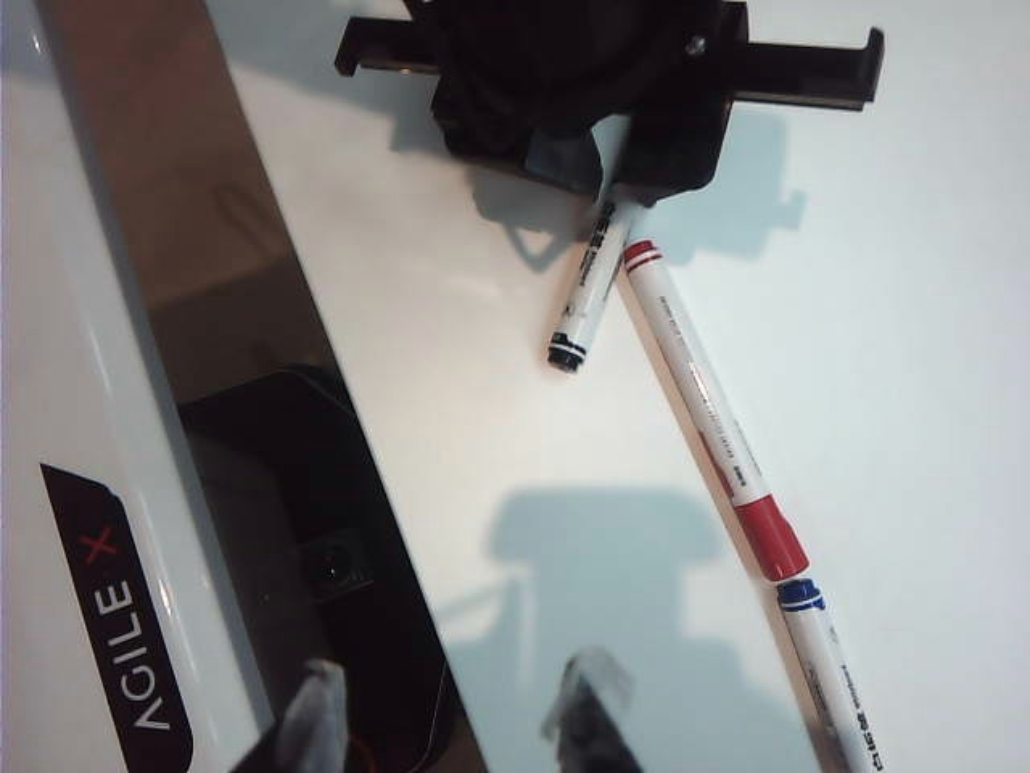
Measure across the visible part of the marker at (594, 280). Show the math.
Real size ≈ 7.7 cm
Edges: (560, 369), (626, 199)
Size in the image = √((626 − 560)² + (369 − 199)²) = 182 px
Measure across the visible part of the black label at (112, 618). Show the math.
Real size ≈ 2.7 cm
Edges: (85, 627), (153, 607)
Size in the image = √((153 − 85)² + (627 − 607)²) = 71 px
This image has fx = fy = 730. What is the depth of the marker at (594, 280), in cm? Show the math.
Depth = focal length × real size ÷ size in the image = 730 × 7.7 ÷ 182 = 30.9 cm
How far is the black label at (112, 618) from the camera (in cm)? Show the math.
Depth = focal length × real size ÷ size in the image = 730 × 2.7 ÷ 71 = 27.8 cm
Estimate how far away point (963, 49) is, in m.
0.329
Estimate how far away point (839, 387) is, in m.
0.305
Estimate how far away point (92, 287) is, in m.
0.317
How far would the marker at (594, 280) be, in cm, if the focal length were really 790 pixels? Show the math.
Depth = focal length × real size ÷ size in the image = 790 × 7.7 ÷ 182 = 33.4 cm
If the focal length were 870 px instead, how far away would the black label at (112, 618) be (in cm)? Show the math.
Depth = focal length × real size ÷ size in the image = 870 × 2.7 ÷ 71 = 33.1 cm
